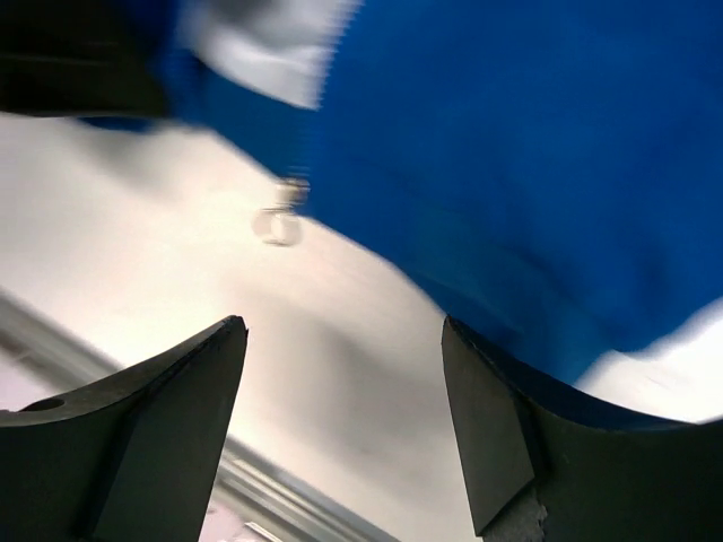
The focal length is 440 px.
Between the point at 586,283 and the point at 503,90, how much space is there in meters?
0.080

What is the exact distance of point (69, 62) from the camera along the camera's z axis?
180 millimetres

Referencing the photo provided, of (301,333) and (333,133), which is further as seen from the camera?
(301,333)

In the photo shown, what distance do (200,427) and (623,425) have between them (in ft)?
0.296

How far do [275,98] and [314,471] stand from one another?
0.207 metres

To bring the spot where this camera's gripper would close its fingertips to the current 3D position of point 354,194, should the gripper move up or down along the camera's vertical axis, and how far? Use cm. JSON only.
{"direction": "up", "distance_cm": 5.5}

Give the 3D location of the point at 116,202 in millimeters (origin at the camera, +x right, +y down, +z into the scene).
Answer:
(-143, -44, 257)

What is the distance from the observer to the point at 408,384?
9.30 inches

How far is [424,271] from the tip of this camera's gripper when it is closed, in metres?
0.072

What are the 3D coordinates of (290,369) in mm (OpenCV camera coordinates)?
(-40, 52, 252)

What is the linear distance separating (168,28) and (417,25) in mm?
119

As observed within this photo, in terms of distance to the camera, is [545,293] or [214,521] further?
[214,521]

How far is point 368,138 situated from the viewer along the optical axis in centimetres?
19.1

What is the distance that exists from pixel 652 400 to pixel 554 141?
0.444ft

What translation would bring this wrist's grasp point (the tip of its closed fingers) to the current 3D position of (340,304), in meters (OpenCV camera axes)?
(-0.005, -0.002, 0.087)

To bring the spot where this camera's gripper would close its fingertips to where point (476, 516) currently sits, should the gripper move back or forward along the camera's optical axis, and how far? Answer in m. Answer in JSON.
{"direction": "back", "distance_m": 0.042}

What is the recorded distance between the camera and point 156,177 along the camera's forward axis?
24.8 cm

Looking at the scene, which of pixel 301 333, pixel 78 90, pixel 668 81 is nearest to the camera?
pixel 668 81

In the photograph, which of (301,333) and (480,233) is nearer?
(480,233)

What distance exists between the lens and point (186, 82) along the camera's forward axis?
21.5 centimetres

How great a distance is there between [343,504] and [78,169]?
0.830 ft

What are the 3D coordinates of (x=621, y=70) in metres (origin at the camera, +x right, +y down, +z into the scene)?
(0.091, -0.073, 0.154)

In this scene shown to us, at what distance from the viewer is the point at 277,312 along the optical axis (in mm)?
246

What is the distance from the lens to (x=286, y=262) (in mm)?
239

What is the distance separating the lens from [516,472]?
80mm

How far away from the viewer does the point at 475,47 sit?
164 mm

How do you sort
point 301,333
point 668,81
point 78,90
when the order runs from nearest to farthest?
point 668,81 < point 78,90 < point 301,333
